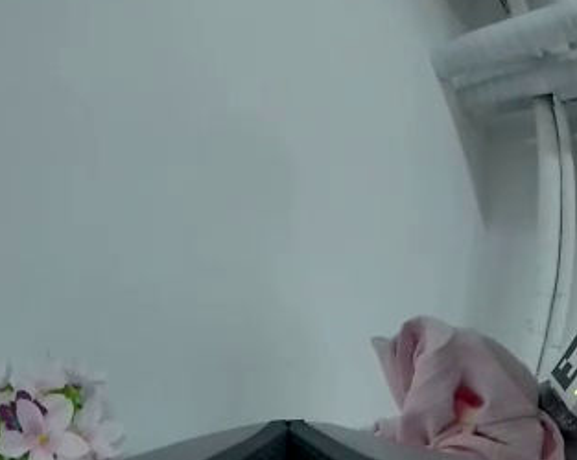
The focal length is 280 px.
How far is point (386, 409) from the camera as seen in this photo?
2.262ft

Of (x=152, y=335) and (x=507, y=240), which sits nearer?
(x=152, y=335)

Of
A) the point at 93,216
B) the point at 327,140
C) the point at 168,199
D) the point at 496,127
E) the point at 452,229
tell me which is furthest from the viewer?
the point at 496,127

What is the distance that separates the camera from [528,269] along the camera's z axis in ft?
2.91

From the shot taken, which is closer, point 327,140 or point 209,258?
point 209,258

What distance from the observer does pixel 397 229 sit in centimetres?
71.1

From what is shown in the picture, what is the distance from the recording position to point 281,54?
21.66 inches

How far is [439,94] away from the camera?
891mm

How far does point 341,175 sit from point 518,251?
2.889ft

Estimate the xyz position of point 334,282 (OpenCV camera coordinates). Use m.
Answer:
(0.100, 0.112, 0.587)

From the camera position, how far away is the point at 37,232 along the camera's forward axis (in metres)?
0.31

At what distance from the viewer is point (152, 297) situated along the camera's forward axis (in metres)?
0.39

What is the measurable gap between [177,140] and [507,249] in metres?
1.21

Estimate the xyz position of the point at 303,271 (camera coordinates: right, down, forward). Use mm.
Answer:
(29, 81, 544)

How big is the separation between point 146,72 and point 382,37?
0.67 meters

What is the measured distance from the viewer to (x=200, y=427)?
0.41 meters

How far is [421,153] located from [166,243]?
0.74 m

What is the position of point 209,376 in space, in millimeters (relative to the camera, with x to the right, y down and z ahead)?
(-139, 250, 426)

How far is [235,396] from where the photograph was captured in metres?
0.45

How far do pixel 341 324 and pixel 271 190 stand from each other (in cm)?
33.3

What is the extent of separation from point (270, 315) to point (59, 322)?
13.69 inches

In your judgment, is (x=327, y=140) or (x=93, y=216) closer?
(x=93, y=216)

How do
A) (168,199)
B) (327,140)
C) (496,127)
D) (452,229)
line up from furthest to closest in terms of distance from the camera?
(496,127)
(452,229)
(327,140)
(168,199)
